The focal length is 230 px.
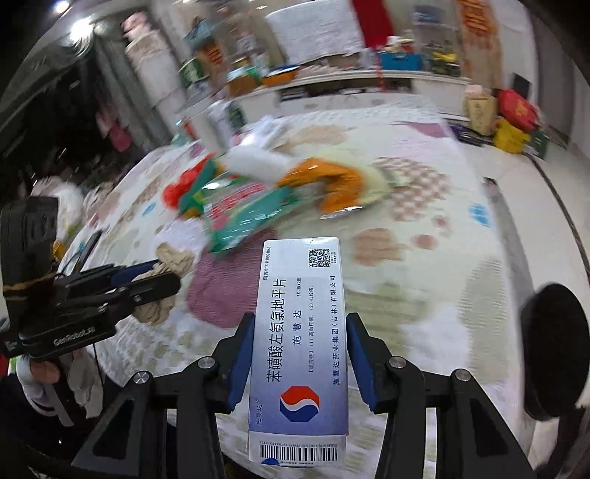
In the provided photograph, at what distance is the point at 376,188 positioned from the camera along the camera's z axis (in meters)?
0.215

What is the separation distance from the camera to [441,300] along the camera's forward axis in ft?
0.496

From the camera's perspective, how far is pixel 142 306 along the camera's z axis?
5.73 inches

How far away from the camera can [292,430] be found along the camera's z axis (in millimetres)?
76

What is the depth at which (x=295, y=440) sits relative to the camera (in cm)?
7.4

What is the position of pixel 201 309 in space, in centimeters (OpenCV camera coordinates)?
(-9.5, 4.7, 21.0)

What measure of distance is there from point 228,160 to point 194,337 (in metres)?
0.207

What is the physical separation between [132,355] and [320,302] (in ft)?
0.773

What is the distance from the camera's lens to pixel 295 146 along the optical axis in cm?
37.6

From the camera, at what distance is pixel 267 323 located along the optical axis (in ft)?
0.352

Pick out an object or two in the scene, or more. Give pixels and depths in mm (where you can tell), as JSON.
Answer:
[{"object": "white sleeve", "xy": [25, 376]}, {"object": "brown paper", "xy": [177, 258], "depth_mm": 175}]

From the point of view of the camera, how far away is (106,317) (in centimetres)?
9.3

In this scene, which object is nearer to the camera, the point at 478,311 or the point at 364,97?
the point at 478,311

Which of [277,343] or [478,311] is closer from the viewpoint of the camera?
[277,343]

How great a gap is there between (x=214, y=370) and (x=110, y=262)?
17.37 inches

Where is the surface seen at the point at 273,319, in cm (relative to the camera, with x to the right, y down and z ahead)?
(-1.1, 2.8, 10.8)

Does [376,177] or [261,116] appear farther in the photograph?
[261,116]

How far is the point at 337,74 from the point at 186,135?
5.397ft
